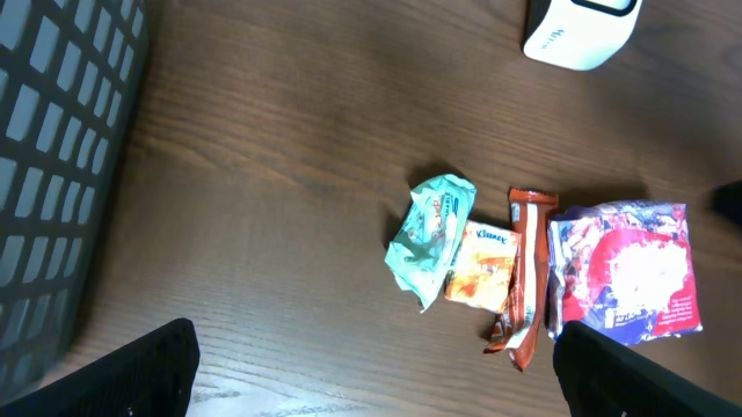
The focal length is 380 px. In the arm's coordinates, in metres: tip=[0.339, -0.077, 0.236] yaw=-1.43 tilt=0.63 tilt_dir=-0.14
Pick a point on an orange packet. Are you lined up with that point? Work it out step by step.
Orange packet: pixel (535, 204)
Where the gripper would land if lowered vertically: (316, 287)
Gap right in the picture: about 0.204 m
Gap up in the picture: about 0.079 m
Picture right, in the arm's axes = (cos(yaw), sin(yaw)) = (cos(-1.43), sin(-1.43)) = (0.140, -0.990)
Picture up, in the arm's axes = (-sin(yaw), cos(yaw)) = (0.990, 0.140)
Move = gap right * picture right + gap up * picture up = 0.204 * (0.140, -0.990) + 0.079 * (0.990, 0.140) = (0.107, -0.191) m
Goal = tip + move = (0.339, -0.077) + (0.107, -0.191) = (0.446, -0.268) m
Distance to move = sqrt(0.107^2 + (-0.191)^2) = 0.219 m
Lined up (within 0.02 m)? 0.219 >= 0.02, so no
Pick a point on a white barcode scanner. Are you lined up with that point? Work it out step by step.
White barcode scanner: pixel (577, 29)
Where the gripper would land if lowered vertically: (316, 287)
Gap right in the picture: about 0.226 m
Gap up in the picture: about 0.236 m
Picture right, in the arm's axes = (cos(yaw), sin(yaw)) = (cos(-1.43), sin(-1.43)) = (0.140, -0.990)
Picture up, in the arm's axes = (-sin(yaw), cos(yaw)) = (0.990, 0.140)
Move = gap right * picture right + gap up * picture up = 0.226 * (0.140, -0.990) + 0.236 * (0.990, 0.140) = (0.265, -0.191) m
Goal = tip + move = (0.339, -0.077) + (0.265, -0.191) = (0.604, -0.268) m
Distance to move = sqrt(0.265^2 + (-0.191)^2) = 0.327 m
Lined up (within 0.02 m)? 0.327 >= 0.02, so no
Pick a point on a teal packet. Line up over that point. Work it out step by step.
Teal packet: pixel (423, 247)
Where the gripper would land if lowered vertically: (316, 287)
Gap right in the picture: about 0.085 m
Gap up in the picture: about 0.035 m
Picture right, in the arm's axes = (cos(yaw), sin(yaw)) = (cos(-1.43), sin(-1.43)) = (0.140, -0.990)
Picture up, in the arm's axes = (-sin(yaw), cos(yaw)) = (0.990, 0.140)
Move = gap right * picture right + gap up * picture up = 0.085 * (0.140, -0.990) + 0.035 * (0.990, 0.140) = (0.047, -0.079) m
Goal = tip + move = (0.339, -0.077) + (0.047, -0.079) = (0.386, -0.156) m
Distance to move = sqrt(0.047^2 + (-0.079)^2) = 0.092 m
Lined up before moving (within 0.02 m)? 0.092 >= 0.02, so no
